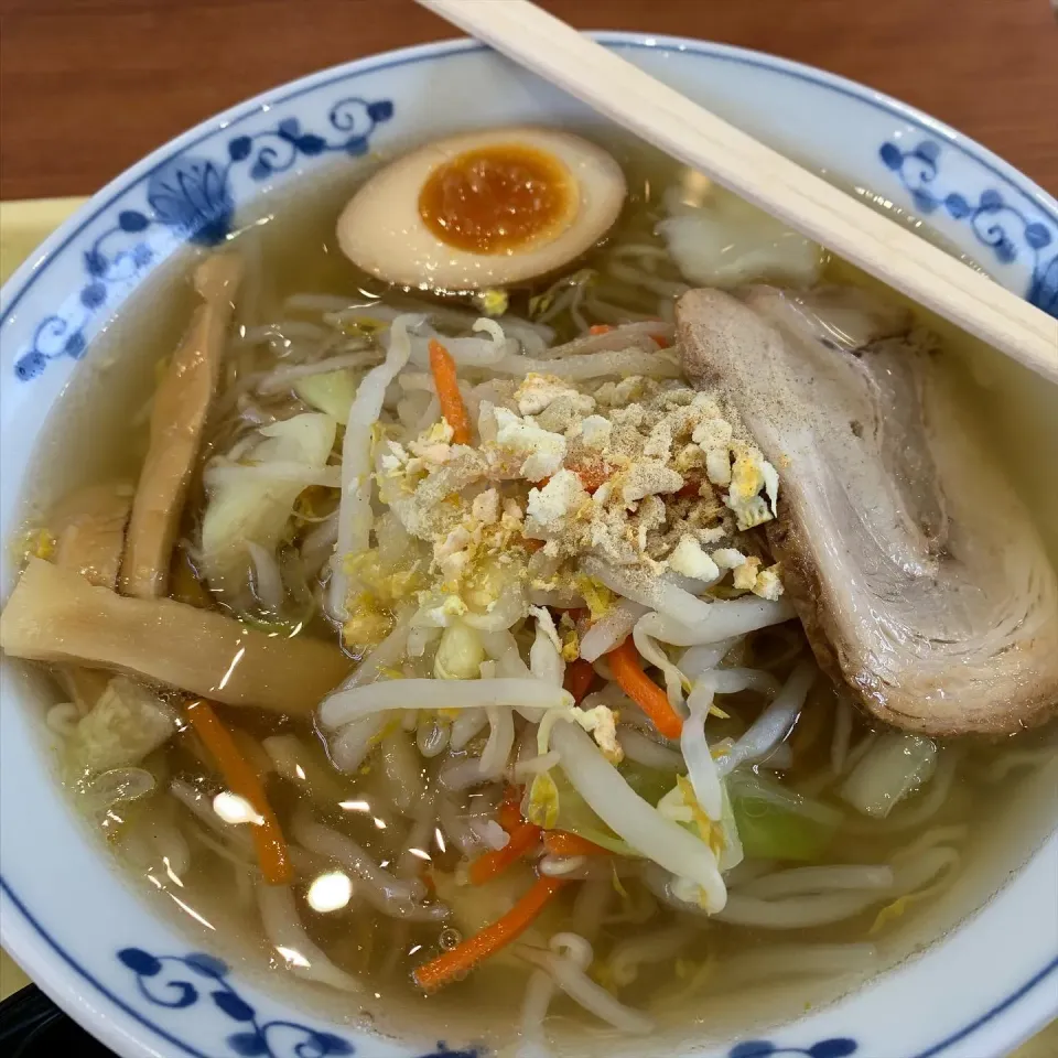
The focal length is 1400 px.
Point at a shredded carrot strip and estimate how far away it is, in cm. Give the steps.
Location: (246, 790)
Endpoints: (200, 700), (288, 881)
Size in pixels = √((288 - 200)² + (881 - 700)²) = 201 px
True size ≈ 3.2 cm
Distance from the camera = focal length × true size / size in pixels = 1400 × 3.2 / 201 = 22.3 cm
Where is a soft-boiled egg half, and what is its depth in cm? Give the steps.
Location: (483, 208)
Endpoints: (339, 237), (624, 182)
Size in pixels = √((624 - 339)² + (237 - 182)²) = 290 px
True size ≈ 5.5 cm
Distance from the camera = focal length × true size / size in pixels = 1400 × 5.5 / 290 = 26.6 cm
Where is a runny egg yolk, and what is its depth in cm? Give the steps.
Location: (498, 198)
Endpoints: (419, 208), (575, 190)
Size in pixels = √((575 - 419)² + (208 - 190)²) = 157 px
True size ≈ 3.0 cm
Distance from the camera = focal length × true size / size in pixels = 1400 × 3.0 / 157 = 26.8 cm
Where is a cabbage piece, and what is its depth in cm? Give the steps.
Location: (259, 500)
Endpoints: (208, 582), (314, 412)
Size in pixels = √((314 - 208)² + (582 - 412)²) = 200 px
True size ≈ 3.3 cm
Distance from the camera = focal length × true size / size in pixels = 1400 × 3.3 / 200 = 23.1 cm
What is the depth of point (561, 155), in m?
0.265
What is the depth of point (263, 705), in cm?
22.4
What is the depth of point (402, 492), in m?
0.219
